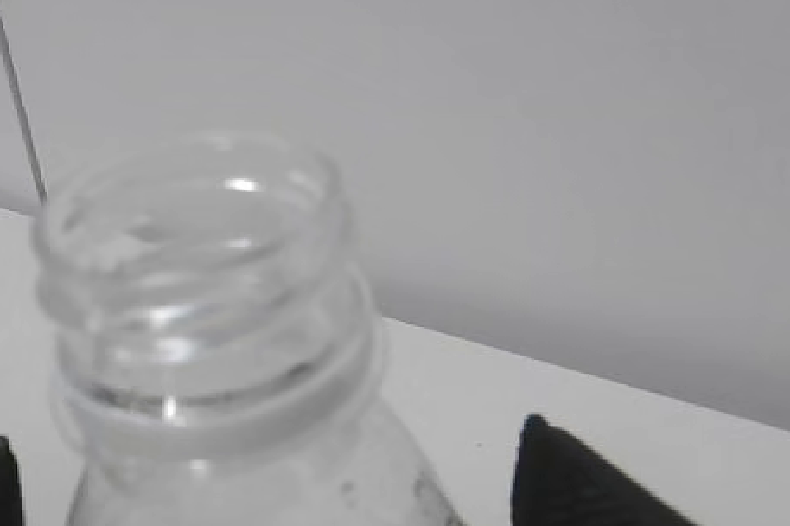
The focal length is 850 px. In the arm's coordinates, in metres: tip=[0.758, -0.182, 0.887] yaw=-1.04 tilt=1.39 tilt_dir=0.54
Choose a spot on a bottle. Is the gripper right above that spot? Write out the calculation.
Bottle: pixel (203, 295)
Where the gripper would land: below the image
Gap right in the image ≈ -0.034 m
Gap up in the image ≈ 0.240 m
Image right, in the arm's axes = (cos(yaw), sin(yaw)) = (cos(-1.04), sin(-1.04)) = (0.506, -0.862)
Image up, in the arm's axes = (-sin(yaw), cos(yaw)) = (0.862, 0.506)
Move = gap right × image right + gap up × image up = -0.034 × (0.506, -0.862) + 0.240 × (0.862, 0.506) = (0.190, 0.151) m
Goal = tip + move = (0.758, -0.182) + (0.190, 0.151) = (0.948, -0.031) m
Length of the move = √(0.190² + 0.151²) = 0.243 m
Lined up (within 0.02 m)? 0.243 ≥ 0.02, so no
